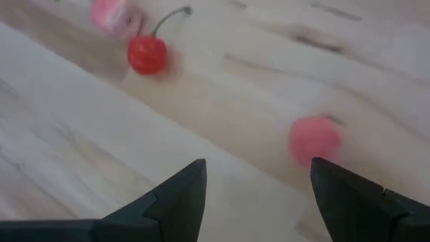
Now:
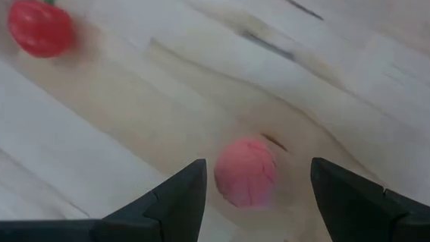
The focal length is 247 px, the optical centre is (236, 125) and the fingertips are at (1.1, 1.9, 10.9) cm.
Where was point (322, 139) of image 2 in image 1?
[372, 111]
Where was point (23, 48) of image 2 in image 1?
[135, 70]
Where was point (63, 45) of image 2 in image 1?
[159, 66]
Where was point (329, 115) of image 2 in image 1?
[375, 91]
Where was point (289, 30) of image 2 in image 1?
[332, 31]
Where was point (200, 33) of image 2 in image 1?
[262, 43]
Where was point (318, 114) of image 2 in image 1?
[365, 91]
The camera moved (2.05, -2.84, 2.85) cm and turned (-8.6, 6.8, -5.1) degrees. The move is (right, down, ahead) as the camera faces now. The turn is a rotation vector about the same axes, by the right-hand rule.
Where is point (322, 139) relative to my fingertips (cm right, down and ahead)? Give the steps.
Match in image 1: (372, 111)
Lens distortion: small
Corrected for the turn = (372, 111) rotated by (8.6, -6.8, 5.1) degrees = (340, 86)
Parallax in y = 86 - 139 = -53 px
Pixels from centre = 86 - 125 = -39 px
Depth = (focal length * move down - pixels from centre * move ahead) / parallax = (247 * (-2.84) - (-39) * 2.85) / (-53) = (-701.48 - (-111.15)) / (-53) = -590.33 / (-53) = 11.1 cm
Right of the camera = (x - centre x) * depth / focal length = (322 - 236) * 11.1 / 247 = 3.9 cm
Down from the camera = (y - centre y) * depth / focal length = (139 - 125) * 11.1 / 247 = 0.6 cm
From the fingertips = (right, down, depth) - fingertips = (3.9, 0.6, 11.1) - (1.1, 1.9, 10.9) = (2.8, -1.3, 0.2) cm
Would closing now pinch that exact spot? maybe
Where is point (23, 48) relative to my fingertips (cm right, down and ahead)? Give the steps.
Match in image 1: (135, 70)
Lens distortion: small
Corrected for the turn = (135, 70) rotated by (8.6, -6.8, 5.1) degrees = (100, 13)
Parallax in x = 100 - 23 = 77 px
Pixels from centre = 100 - 236 = -136 px
Depth = (focal length * move right - pixels from centre * move ahead) / parallax = (247 * 2.05 - (-136) * 2.85) / 77 = (506.35 - (-387.6)) / 77 = 893.95 / 77 = 11.6 cm
Right of the camera = (x - centre x) * depth / focal length = (23 - 236) * 11.6 / 247 = -10.0 cm
Down from the camera = (y - centre y) * depth / focal length = (48 - 125) * 11.6 / 247 = -3.6 cm
From the fingertips = (right, down, depth) - fingertips = (-10.0, -3.6, 11.6) - (1.1, 1.9, 10.9) = (-11.1, -5.5, 0.7) cm
Would closing now pinch that exact spot? no
